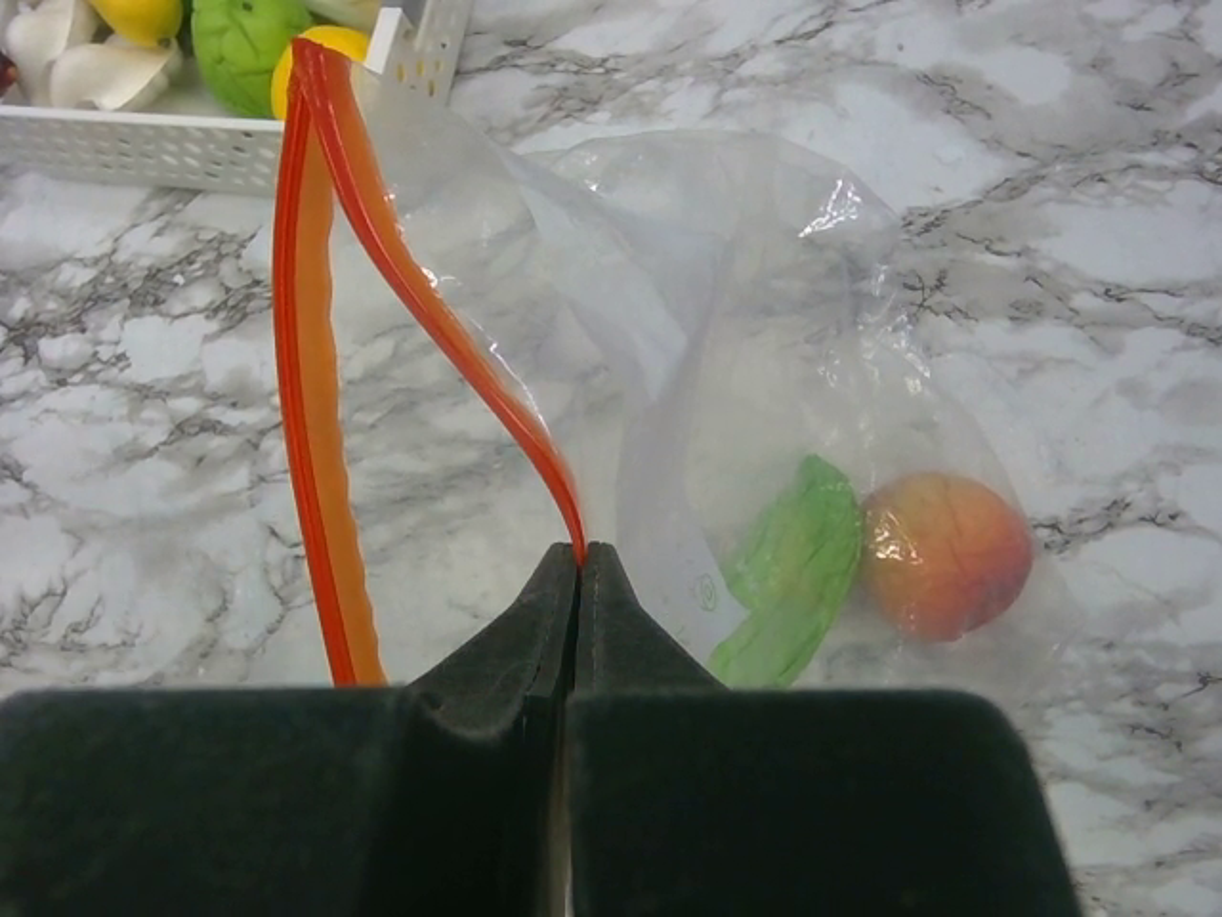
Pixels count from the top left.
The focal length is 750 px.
To grasp the round orange-red toy fruit seen at <948, 545>, what opening width is needed, in inches? Answer: 2.7 inches
What distance separates the green leaf-shaped toy seen at <791, 572> from the camera, in inches? Answer: 12.0 inches
If you stretched a string from the yellow ball seen at <354, 39> straight to the green leaf-shaped toy seen at <791, 572>, how long would it be, in inches? Answer: 13.1 inches
How far away does the yellow ball seen at <354, 39> sit from the point where this was shot, in inches? Answer: 14.6 inches
